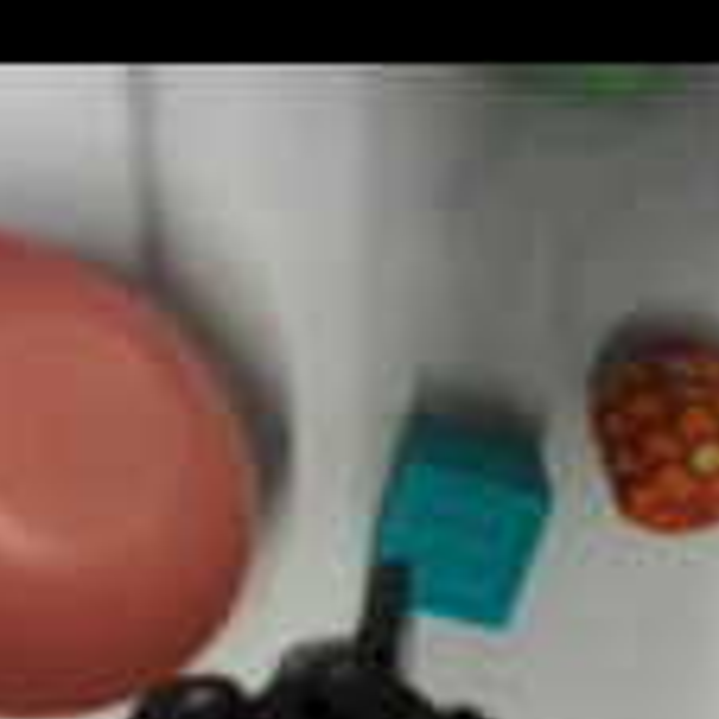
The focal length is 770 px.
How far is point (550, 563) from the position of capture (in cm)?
30.8

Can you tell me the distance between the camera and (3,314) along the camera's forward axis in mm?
311

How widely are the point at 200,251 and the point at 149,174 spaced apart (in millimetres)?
29

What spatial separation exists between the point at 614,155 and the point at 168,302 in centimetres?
17.0

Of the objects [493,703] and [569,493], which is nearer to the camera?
[569,493]

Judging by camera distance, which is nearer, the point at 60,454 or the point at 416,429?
the point at 416,429

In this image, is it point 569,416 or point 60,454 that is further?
point 60,454

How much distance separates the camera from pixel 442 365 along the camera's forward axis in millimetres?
296

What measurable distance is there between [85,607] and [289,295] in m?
0.150

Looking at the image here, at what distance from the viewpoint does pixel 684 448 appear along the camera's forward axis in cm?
24.0

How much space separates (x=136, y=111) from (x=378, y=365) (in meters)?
0.118

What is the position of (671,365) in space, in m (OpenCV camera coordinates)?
(0.104, 0.001, 0.249)

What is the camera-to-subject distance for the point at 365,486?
31.1 centimetres

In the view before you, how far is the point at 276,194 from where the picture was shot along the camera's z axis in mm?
291

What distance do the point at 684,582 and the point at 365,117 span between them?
0.221 m

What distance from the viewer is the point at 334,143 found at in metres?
0.285

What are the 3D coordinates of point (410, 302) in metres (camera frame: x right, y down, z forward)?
(0.020, -0.021, 0.293)

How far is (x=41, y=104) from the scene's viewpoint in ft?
0.973

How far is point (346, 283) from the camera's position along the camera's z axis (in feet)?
0.966

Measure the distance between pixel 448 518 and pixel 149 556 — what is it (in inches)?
5.28

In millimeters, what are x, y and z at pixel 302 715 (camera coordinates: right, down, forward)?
(-8, 49, 102)
